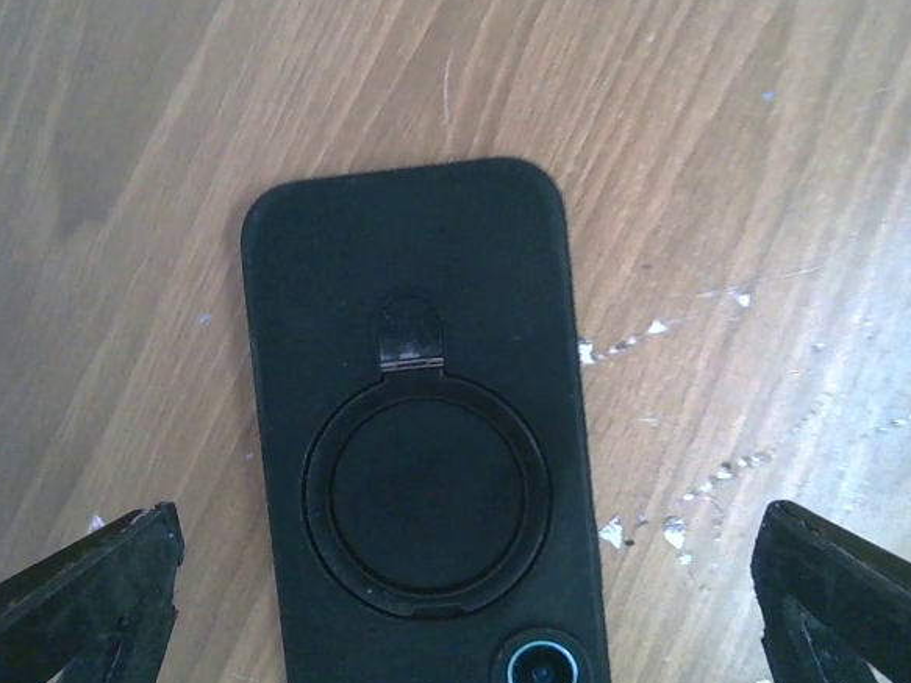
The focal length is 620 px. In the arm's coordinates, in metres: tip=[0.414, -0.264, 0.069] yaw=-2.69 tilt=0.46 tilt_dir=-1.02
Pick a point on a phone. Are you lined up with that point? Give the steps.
Phone: at (410, 289)
Going straight down, the gripper lands at: (474, 475)
Gap right in the picture ≈ -0.014 m
Gap up in the picture ≈ 0.042 m
Picture right, in the arm's axes = (cos(yaw), sin(yaw)) = (cos(-2.69), sin(-2.69)) = (-0.900, -0.436)
Picture up, in the arm's axes = (-sin(yaw), cos(yaw)) = (0.436, -0.900)
Move = gap right × picture right + gap up × picture up = -0.014 × (-0.900, -0.436) + 0.042 × (0.436, -0.900) = (0.031, -0.032) m
New position = tip + move = (0.414, -0.264) + (0.031, -0.032) = (0.445, -0.296) m
Distance to move = √(0.031² + (-0.032)²) = 0.045 m
Lined up (within 0.02 m)? 0.045 ≥ 0.02, so no
